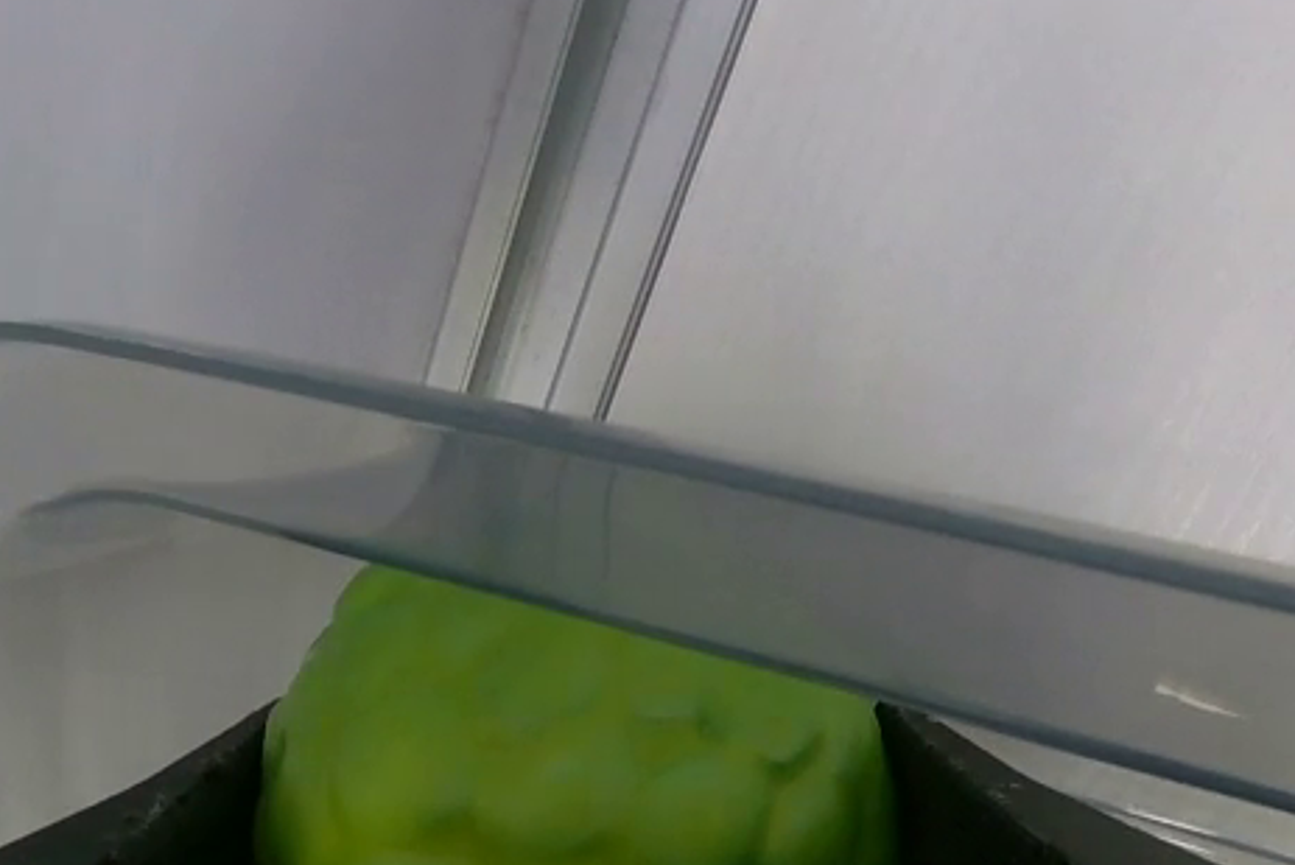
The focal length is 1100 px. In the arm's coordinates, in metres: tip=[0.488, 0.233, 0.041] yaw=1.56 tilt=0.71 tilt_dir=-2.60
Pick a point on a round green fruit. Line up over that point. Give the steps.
Round green fruit: pixel (577, 849)
Where the gripper would land: (586, 720)
Offset right in the image ≈ 0.020 m
Offset up in the image ≈ 0.008 m (as if seen from straight overhead; perspective puts the point's pixel below the landing spot)
Image right, in the arm's axes = (cos(yaw), sin(yaw)) = (cos(1.56), sin(1.56)) = (0.011, 1.000)
Image up, in the arm's axes = (-sin(yaw), cos(yaw)) = (-1.000, 0.011)
Move = offset right · image right + offset up · image up = 0.020 · (0.011, 1.000) + 0.008 · (-1.000, 0.011) = (-0.008, 0.020) m
Goal = tip + move = (0.488, 0.233) + (-0.008, 0.020) = (0.480, 0.253) m
Length of the move = √((-0.008)² + 0.020²) = 0.022 m
Lined up before the move (within 0.02 m)? 0.022 ≥ 0.02, so no
